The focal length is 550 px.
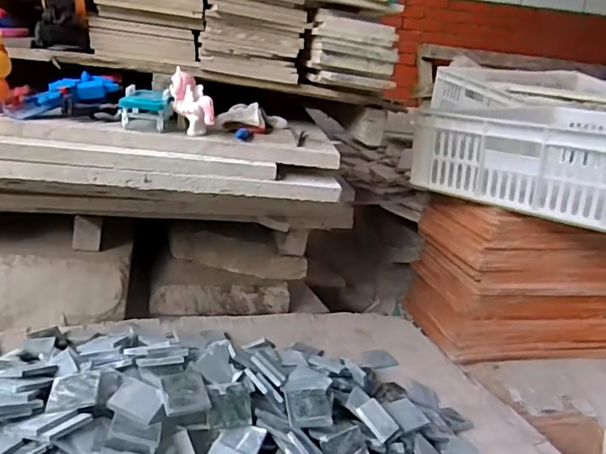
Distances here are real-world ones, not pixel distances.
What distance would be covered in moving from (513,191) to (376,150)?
0.683 meters

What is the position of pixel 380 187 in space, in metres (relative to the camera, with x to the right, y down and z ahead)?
(0.191, -0.097, 1.346)

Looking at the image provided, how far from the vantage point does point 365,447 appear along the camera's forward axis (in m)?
0.631

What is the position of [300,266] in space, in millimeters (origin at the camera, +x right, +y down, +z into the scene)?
(-6, 80, 1107)

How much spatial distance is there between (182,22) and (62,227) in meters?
0.466

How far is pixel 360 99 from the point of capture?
0.865 metres

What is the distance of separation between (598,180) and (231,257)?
675 mm

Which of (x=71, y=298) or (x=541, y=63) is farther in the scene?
(x=541, y=63)

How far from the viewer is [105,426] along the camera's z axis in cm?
56.4

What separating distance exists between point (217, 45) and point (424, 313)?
665mm

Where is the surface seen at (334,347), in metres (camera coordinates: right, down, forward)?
(0.057, 0.221, 1.001)

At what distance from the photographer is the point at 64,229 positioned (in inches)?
40.26

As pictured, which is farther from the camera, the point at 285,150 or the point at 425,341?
the point at 425,341

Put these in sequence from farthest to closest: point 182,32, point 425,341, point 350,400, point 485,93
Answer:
point 485,93 > point 425,341 > point 182,32 > point 350,400

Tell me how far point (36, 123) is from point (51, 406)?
354mm

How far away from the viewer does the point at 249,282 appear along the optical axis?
1.084 metres

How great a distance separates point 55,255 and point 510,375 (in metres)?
0.837

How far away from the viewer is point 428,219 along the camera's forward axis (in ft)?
3.673

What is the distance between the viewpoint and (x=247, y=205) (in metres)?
0.950

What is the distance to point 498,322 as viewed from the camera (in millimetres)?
1028

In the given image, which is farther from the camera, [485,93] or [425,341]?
[485,93]

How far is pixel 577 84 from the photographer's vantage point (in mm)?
1769

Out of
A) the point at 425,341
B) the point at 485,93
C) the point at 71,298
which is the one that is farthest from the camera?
the point at 485,93
